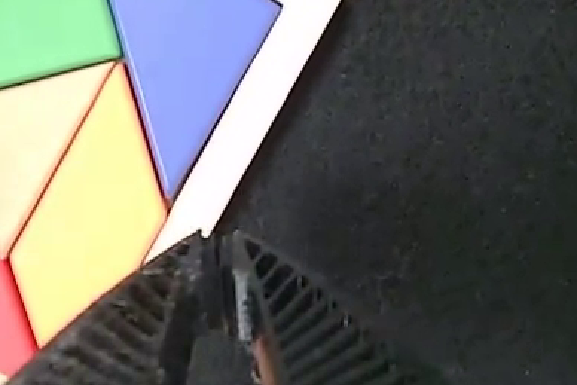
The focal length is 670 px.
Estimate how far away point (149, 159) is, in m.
0.16
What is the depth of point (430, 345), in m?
0.17
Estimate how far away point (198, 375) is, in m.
0.16
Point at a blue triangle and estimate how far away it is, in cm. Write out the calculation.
Position in the image: (185, 52)
Edge pixels: (122, 46), (277, 3)
Size in the image = sqrt((277 - 122)^2 + (46 - 3)^2) = 161 px
Actual size: about 3.6 cm
Distance = focal length * actual size / size in the image = 670 * 3.6 / 161 = 15.0 cm
